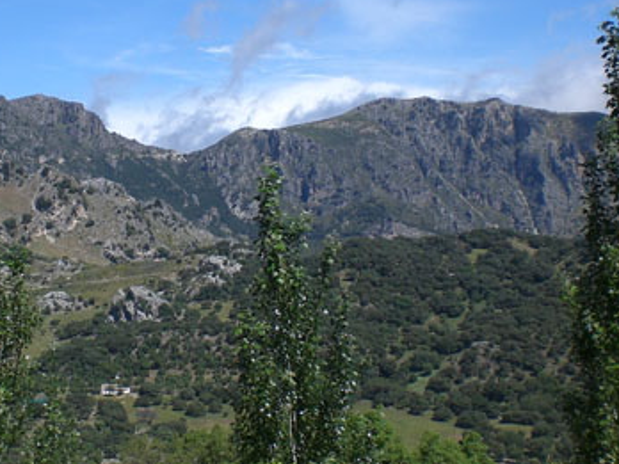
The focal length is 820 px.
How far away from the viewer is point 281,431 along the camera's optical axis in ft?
49.2

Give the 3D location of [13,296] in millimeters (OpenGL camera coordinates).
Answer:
(-6319, -1391, -16765)

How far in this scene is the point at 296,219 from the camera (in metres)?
15.3

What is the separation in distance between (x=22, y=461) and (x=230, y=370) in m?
6.05

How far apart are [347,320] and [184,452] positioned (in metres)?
37.8

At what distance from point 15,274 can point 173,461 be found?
3575cm

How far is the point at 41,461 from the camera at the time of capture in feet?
63.1

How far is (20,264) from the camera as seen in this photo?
16709mm

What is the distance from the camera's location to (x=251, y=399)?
14780 millimetres

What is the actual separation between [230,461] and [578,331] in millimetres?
31512

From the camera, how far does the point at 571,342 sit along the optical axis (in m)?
18.5

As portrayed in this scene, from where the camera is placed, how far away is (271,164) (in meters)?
15.3

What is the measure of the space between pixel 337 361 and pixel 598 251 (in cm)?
549

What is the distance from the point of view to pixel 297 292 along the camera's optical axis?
49.7ft

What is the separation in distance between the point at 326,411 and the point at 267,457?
161cm

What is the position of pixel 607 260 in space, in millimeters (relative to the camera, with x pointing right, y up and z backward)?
(5282, -482, -16013)

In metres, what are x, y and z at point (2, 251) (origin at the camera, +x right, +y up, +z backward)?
(-6.34, -0.43, -16.17)

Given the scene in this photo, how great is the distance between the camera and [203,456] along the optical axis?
48.1 m
